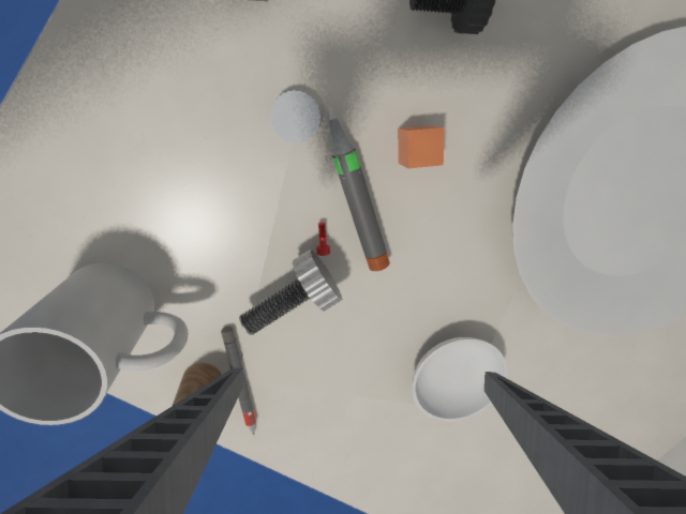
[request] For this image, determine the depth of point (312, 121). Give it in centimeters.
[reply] About 28.9 centimeters.
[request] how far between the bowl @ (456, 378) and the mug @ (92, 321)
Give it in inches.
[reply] About 12.5 inches.
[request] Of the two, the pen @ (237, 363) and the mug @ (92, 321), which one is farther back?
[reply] The pen.
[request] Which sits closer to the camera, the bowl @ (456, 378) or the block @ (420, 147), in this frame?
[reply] The block.
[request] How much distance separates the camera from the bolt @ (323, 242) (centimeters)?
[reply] About 32.6 centimeters.
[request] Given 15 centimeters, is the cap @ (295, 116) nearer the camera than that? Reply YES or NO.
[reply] NO.
